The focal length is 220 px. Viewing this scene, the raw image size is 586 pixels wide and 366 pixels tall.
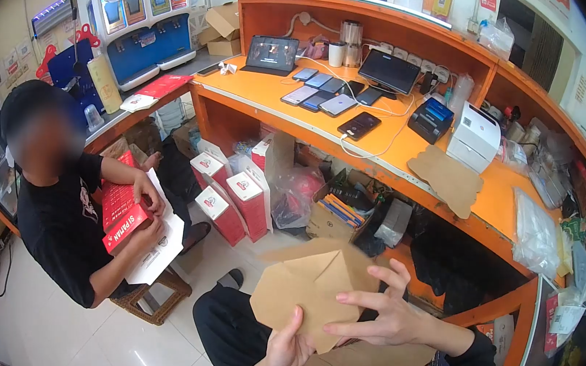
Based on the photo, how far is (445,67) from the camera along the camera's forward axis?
0.836m

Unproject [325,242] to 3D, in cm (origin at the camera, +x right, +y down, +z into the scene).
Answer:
(15.8, 28.8, 106.1)

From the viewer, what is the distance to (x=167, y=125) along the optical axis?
2.120 meters

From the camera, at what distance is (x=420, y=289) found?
0.983m

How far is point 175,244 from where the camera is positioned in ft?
1.977

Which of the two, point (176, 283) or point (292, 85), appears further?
point (176, 283)

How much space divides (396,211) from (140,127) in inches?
77.80

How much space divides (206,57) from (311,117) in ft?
3.775

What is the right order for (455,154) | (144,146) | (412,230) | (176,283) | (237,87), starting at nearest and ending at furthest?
1. (455,154)
2. (237,87)
3. (176,283)
4. (412,230)
5. (144,146)

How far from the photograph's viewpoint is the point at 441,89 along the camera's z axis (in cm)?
92.6

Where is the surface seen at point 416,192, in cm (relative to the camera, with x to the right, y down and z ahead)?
(37.3, 2.8, 60.0)

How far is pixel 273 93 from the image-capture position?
842 mm

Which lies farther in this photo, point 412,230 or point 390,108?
point 412,230

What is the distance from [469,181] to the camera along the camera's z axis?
0.560 meters

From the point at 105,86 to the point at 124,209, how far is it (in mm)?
723

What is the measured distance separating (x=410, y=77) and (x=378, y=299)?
94.9 centimetres

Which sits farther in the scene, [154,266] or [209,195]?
[209,195]

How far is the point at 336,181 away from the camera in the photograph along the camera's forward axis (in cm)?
118.8

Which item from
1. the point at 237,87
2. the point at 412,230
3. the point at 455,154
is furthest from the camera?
the point at 412,230

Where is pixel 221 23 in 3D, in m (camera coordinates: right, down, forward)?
(-0.417, -0.960, 1.039)

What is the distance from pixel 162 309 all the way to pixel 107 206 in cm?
70.6

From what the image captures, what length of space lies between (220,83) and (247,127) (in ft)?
2.037

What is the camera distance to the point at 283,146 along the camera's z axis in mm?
1110
